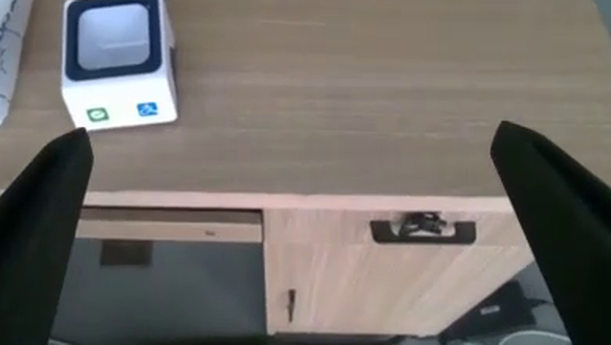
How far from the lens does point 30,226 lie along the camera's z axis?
0.292 feet

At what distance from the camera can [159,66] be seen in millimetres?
420

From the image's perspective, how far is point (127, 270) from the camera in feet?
3.519

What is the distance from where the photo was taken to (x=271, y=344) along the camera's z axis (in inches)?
41.22

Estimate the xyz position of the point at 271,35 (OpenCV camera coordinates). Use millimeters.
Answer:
(-34, -140, 520)

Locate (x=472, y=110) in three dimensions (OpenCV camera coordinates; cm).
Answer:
(15.5, -5.8, 49.7)

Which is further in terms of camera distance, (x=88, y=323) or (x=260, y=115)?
(x=88, y=323)

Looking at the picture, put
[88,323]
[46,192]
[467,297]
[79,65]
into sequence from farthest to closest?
[88,323], [467,297], [79,65], [46,192]

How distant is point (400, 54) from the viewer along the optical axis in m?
0.523

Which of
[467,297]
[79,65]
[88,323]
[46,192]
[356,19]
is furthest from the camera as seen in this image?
[88,323]

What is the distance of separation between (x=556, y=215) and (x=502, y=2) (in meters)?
0.532

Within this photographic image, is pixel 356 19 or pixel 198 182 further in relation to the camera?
pixel 356 19

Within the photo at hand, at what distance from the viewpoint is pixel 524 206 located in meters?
0.119

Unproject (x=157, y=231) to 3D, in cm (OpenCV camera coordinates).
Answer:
(-15.8, 6.3, 53.6)

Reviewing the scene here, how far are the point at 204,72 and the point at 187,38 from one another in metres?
0.050

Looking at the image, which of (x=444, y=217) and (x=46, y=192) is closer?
(x=46, y=192)

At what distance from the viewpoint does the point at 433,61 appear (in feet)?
1.715

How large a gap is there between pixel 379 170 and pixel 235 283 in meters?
0.702

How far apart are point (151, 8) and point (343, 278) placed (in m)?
0.412

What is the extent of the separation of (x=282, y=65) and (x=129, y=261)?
747 mm

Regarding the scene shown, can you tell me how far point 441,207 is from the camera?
0.459 m

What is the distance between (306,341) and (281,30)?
72.6 cm

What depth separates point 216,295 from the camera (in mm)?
1063
